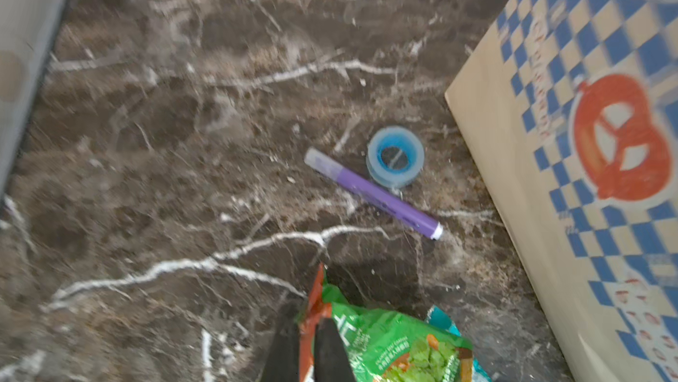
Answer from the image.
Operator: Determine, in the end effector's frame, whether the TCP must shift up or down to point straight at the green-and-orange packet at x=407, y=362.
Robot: down
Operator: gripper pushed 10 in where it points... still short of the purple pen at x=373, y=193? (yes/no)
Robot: No.
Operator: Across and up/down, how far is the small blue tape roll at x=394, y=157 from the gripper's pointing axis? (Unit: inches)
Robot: right 3.3, then down 2.0
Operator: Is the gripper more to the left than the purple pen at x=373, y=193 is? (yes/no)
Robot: Yes.
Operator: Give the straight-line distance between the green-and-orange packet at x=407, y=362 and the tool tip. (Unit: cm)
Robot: 14.7
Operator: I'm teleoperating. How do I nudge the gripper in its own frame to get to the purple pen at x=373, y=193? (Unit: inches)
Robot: right 2.3, then down 2.7, then forward 7.0
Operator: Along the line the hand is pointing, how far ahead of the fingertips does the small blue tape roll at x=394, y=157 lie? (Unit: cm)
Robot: 20.7
